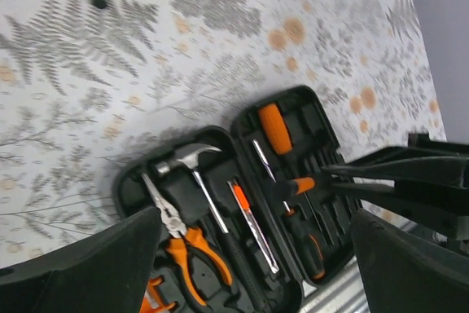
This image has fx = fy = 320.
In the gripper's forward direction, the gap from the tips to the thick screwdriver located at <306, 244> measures 10.7 centimetres.
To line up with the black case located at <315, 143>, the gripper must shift right.
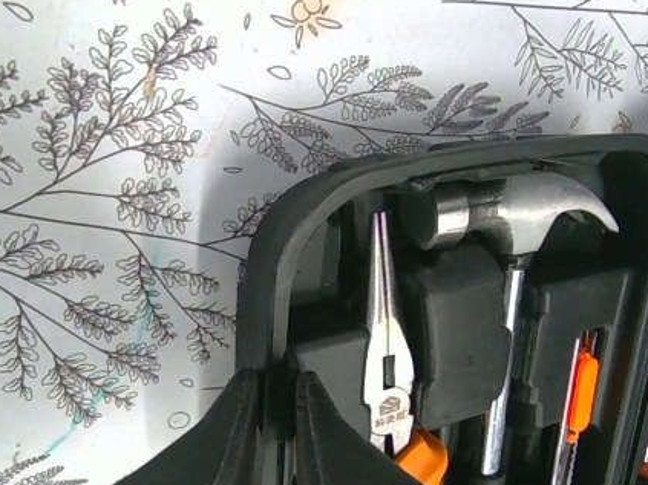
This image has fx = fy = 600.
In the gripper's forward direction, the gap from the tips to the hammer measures 4.5 centimetres.
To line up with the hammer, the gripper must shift right.
